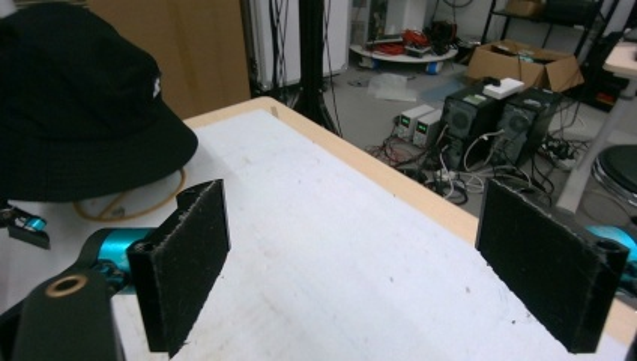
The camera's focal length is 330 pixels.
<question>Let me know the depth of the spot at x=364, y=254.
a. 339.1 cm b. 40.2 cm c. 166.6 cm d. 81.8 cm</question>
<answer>b</answer>
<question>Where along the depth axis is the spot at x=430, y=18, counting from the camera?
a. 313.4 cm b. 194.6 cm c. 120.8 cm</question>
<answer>a</answer>
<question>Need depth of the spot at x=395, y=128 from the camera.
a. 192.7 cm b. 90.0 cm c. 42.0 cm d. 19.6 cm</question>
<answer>a</answer>
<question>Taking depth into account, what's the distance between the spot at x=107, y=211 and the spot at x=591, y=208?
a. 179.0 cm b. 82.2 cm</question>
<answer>a</answer>
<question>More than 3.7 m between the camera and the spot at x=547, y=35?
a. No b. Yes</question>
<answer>a</answer>
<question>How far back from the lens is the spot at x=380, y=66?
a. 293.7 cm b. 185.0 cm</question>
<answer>a</answer>
